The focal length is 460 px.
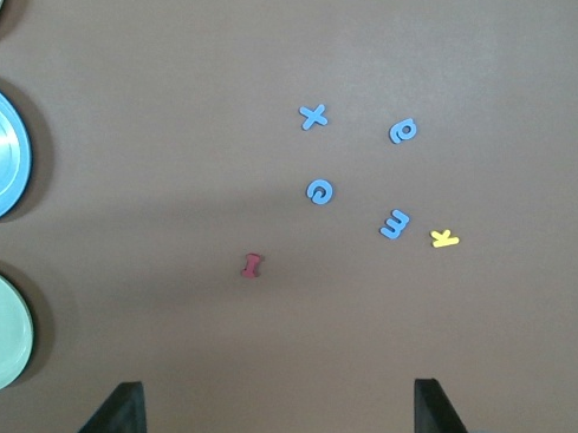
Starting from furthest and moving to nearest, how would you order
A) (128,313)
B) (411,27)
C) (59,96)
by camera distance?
1. (128,313)
2. (59,96)
3. (411,27)

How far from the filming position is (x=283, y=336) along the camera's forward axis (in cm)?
63.3

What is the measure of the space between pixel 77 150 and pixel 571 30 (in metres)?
0.633

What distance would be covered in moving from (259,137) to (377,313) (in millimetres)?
282

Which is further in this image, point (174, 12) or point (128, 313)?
point (128, 313)

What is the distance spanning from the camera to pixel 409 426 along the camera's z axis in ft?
2.107

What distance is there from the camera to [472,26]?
53.9 centimetres

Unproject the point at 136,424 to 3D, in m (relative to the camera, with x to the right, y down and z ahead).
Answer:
(-0.047, 0.065, 0.143)

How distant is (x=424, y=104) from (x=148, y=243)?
0.403 metres

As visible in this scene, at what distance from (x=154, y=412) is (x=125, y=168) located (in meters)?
0.356

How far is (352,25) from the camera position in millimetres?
551

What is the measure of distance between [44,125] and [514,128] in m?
0.600

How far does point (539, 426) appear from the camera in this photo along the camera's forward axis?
2.056 ft

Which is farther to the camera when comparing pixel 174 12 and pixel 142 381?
pixel 142 381

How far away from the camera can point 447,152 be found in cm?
57.0

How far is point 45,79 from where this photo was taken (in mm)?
593

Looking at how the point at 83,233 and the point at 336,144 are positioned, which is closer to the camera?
the point at 336,144

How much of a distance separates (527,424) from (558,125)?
0.417 m

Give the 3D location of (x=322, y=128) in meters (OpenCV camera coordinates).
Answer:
(0.042, -0.112, 0.576)

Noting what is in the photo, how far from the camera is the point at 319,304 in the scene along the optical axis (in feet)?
2.033

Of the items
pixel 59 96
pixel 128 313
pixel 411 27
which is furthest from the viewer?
pixel 128 313

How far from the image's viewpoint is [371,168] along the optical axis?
58.1cm

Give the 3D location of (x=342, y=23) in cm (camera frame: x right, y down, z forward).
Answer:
(6.5, -23.5, 55.1)
